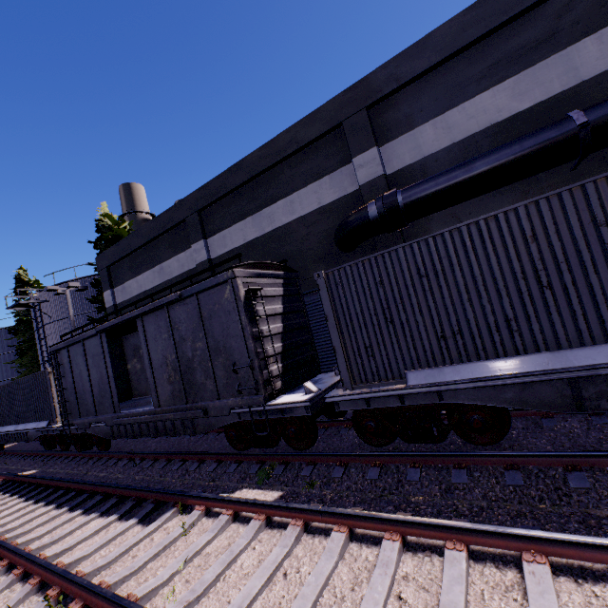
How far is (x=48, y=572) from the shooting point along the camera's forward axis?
4918mm

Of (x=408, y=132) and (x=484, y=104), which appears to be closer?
(x=484, y=104)

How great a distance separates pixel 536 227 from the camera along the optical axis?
4.80 metres

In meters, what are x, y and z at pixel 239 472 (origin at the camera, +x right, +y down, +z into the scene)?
(-1.60, 4.20, 7.57)

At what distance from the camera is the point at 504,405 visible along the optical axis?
5.04 meters

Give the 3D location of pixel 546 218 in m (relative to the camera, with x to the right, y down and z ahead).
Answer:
(3.75, -1.33, 4.70)

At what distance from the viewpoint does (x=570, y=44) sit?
7984 mm

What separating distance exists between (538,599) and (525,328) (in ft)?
11.4

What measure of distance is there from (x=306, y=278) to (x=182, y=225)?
8.03 metres

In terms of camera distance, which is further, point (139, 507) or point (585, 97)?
point (585, 97)

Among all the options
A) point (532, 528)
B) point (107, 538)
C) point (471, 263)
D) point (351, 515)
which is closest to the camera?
point (532, 528)

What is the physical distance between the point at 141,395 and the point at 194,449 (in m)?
6.53

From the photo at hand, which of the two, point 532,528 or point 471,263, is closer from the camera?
point 532,528

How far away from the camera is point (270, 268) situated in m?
8.85

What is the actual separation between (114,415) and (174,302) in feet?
17.5

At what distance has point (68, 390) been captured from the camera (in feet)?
40.9

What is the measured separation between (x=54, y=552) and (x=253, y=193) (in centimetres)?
1261

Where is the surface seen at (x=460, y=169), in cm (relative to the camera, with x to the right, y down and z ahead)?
(418, -360, 814)

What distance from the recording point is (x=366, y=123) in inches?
417

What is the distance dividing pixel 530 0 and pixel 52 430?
2340 cm

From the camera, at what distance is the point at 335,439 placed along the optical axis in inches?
316

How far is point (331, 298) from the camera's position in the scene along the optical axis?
663cm

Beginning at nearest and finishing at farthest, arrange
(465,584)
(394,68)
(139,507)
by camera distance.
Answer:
(465,584) < (139,507) < (394,68)
